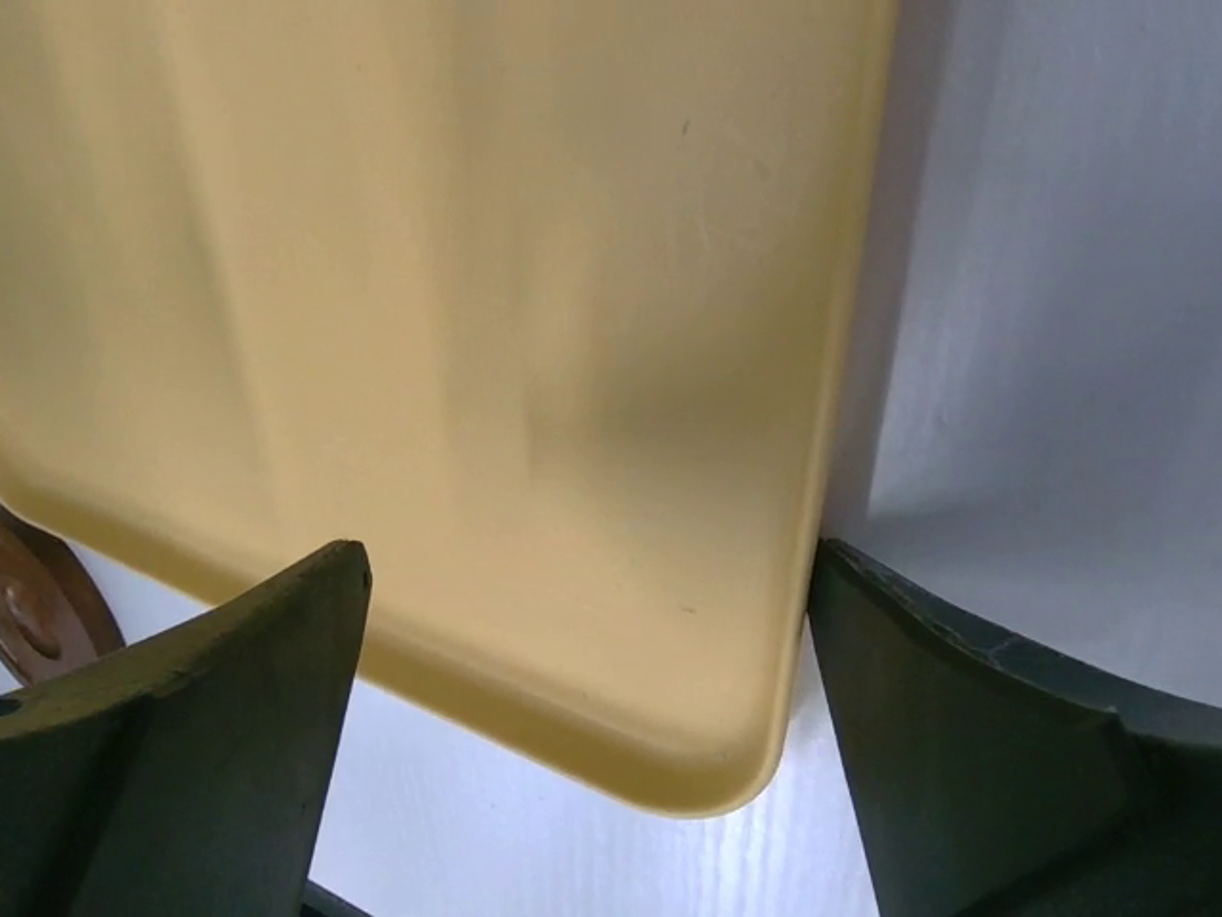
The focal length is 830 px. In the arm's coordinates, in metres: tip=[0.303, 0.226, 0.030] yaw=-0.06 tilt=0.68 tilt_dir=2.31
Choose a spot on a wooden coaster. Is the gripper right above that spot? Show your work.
Wooden coaster: pixel (33, 597)
Spot straight below the gripper: (635, 508)
Error right in the picture: about -0.275 m
Error up in the picture: about -0.115 m
Picture right, in the arm's axes = (cos(yaw), sin(yaw)) = (cos(-0.06), sin(-0.06)) = (0.998, -0.060)
Picture up, in the arm's axes = (-sin(yaw), cos(yaw)) = (0.060, 0.998)
Move = error right * picture right + error up * picture up = -0.275 * (0.998, -0.060) + (-0.115) * (0.060, 0.998) = (-0.281, -0.098) m
Goal = tip + move = (0.303, 0.226) + (-0.281, -0.098) = (0.022, 0.128) m
Distance to move = sqrt((-0.281)^2 + (-0.098)^2) = 0.298 m
Lined up (within 0.02 m)? 0.298 >= 0.02, so no
